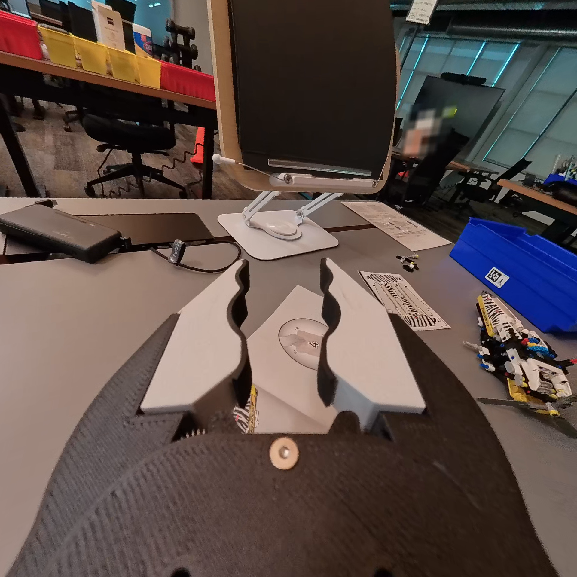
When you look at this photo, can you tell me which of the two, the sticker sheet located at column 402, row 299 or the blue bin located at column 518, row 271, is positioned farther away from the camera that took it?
the blue bin
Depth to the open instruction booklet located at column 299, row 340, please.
roughly 29.3 cm
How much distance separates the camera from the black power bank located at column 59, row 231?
roughly 30.8 cm
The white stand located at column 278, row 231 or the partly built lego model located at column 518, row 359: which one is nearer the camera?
the partly built lego model
